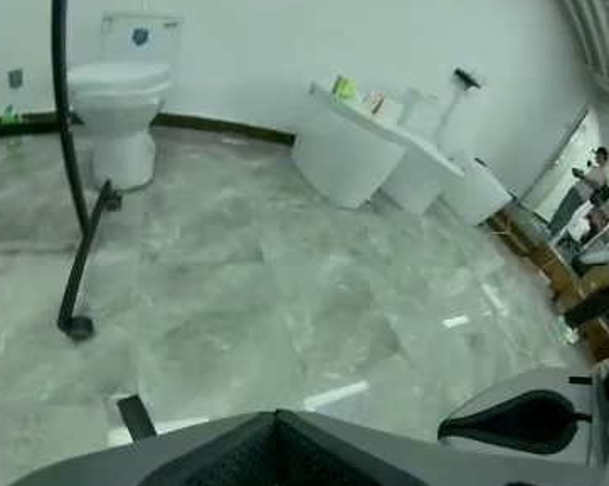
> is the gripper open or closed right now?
I can't tell for sure, since only grey and black parts show along the bottom edge and the fingertips aren't clear.
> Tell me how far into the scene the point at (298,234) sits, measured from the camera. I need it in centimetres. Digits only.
105.3
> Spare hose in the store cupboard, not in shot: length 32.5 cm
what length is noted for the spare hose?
32.5 cm
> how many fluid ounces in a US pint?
There are 16 US fluid ounces in a US pint.
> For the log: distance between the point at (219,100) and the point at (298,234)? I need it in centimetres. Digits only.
113.2
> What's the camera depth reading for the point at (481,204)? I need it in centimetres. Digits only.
226.9
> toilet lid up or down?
Down
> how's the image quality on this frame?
It's a bit soft and wide-angle distorted, with a greenish tint, but the scene is readable.
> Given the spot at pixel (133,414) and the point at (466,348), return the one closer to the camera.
spot at pixel (133,414)
